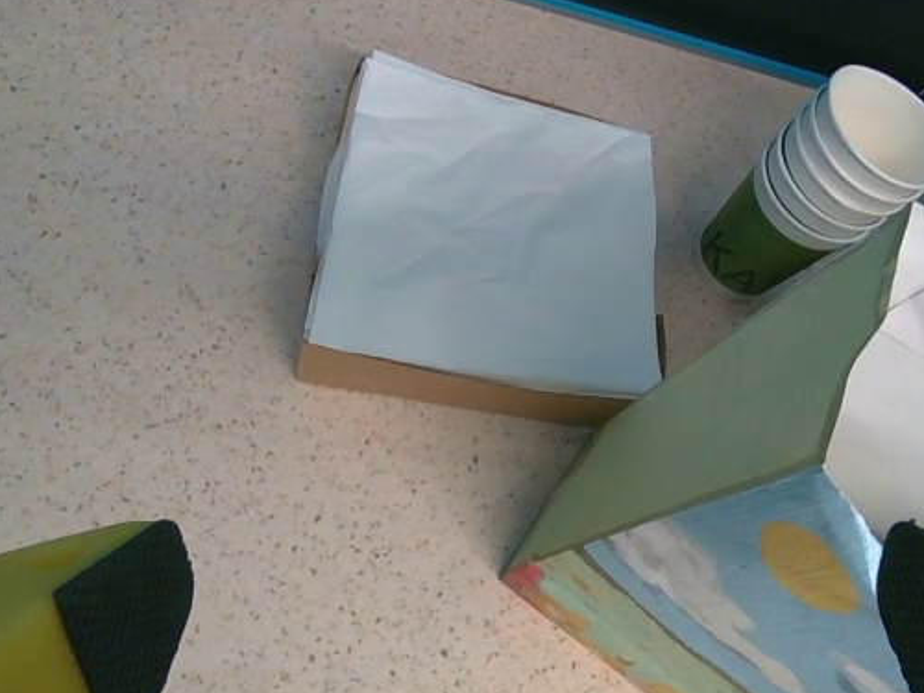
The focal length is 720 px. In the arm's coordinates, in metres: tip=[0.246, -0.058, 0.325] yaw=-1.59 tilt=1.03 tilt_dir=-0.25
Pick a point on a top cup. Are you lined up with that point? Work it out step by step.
Top cup: at (884, 137)
Where the gripper would land, going straight down: (311, 660)
Offset right in the picture: about 0.289 m
Offset up in the picture: about 0.297 m
Picture right, in the arm's axes = (cos(yaw), sin(yaw)) = (cos(-1.59), sin(-1.59)) = (-0.019, -1.000)
Picture up, in the arm's axes = (-sin(yaw), cos(yaw)) = (1.000, -0.019)
Move = offset right * picture right + offset up * picture up = 0.289 * (-0.019, -1.000) + 0.297 * (1.000, -0.019) = (0.292, -0.295) m
Target = tip + move = (0.246, -0.058) + (0.292, -0.295) = (0.538, -0.353) m
Length of the move = sqrt(0.292^2 + (-0.295)^2) = 0.415 m
Lined up (within 0.02 m)? 0.415 >= 0.02, so no
